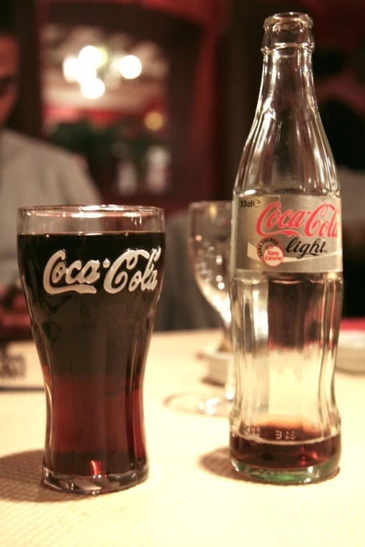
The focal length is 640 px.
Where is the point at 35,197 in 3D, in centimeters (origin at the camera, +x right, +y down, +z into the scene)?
(-57, -30, 250)

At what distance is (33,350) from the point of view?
1.09 meters

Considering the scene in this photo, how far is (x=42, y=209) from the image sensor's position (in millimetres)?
480

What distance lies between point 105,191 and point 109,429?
2.65 meters

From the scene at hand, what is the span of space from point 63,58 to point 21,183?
327cm

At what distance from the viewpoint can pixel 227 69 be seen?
10.3 feet

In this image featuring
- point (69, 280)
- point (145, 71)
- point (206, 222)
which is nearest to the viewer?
point (69, 280)

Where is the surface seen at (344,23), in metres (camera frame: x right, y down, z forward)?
(0.88, -1.35, 3.48)

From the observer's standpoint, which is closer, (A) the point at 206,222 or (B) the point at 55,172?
(A) the point at 206,222

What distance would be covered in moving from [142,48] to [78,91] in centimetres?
253

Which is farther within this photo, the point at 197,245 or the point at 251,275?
the point at 197,245

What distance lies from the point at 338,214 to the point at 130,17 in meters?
2.86

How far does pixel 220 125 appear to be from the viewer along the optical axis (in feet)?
10.7

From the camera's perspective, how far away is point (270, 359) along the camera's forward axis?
1.77 ft

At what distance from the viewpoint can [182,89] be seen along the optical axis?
11.0 feet

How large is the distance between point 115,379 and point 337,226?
211mm

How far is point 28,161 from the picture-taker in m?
2.57

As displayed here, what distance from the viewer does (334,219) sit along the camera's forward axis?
1.65 ft

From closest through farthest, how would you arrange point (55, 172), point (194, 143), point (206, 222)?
point (206, 222) < point (55, 172) < point (194, 143)

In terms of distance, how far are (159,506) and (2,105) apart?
7.70ft

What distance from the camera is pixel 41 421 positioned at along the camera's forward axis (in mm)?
673

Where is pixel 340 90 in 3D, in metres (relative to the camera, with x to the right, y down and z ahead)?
(0.87, -1.00, 3.52)
